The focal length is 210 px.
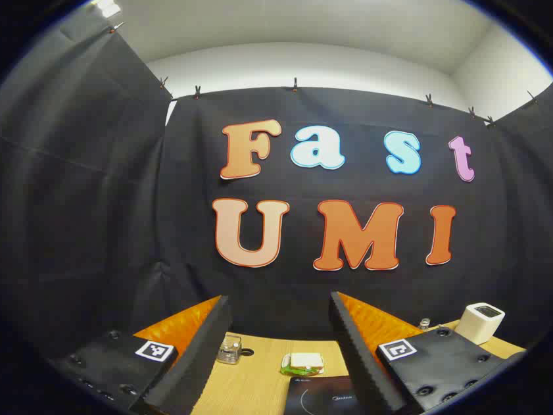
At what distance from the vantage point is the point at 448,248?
68.2cm

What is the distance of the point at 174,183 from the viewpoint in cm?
82.8

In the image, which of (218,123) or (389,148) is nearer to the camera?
(389,148)

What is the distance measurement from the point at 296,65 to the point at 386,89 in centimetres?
57.7

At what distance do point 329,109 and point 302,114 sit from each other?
0.427ft

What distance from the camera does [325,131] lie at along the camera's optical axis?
2.658 ft

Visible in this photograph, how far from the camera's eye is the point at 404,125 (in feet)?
2.535

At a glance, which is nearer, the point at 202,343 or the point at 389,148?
the point at 202,343

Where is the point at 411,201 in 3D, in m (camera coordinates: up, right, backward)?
(0.025, 0.549, -0.726)

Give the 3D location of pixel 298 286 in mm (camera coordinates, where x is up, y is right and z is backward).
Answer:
(-334, 81, -731)

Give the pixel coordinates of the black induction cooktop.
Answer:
(325, 406)

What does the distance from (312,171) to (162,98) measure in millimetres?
819

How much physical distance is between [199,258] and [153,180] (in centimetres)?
41.9

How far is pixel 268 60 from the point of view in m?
1.042

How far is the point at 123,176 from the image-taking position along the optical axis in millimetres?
610

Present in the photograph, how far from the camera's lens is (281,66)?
40.25 inches

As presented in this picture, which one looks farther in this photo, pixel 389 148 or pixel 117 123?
pixel 389 148

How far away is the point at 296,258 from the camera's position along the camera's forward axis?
0.747 meters
